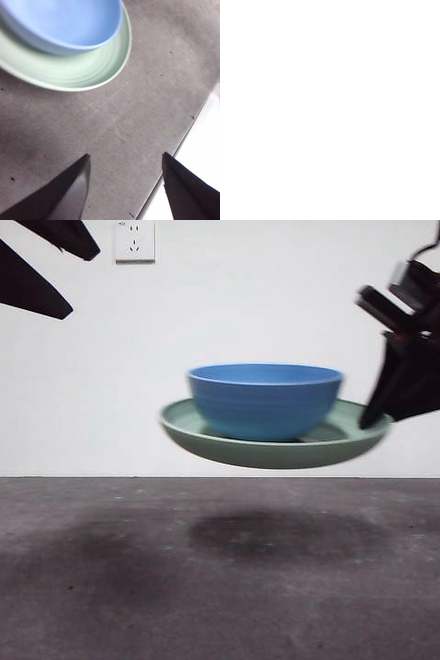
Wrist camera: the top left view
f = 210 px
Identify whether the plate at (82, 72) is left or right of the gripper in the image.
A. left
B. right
A. left
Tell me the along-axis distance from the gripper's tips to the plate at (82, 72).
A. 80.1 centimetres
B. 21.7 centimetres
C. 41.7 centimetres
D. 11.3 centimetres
B. 21.7 centimetres
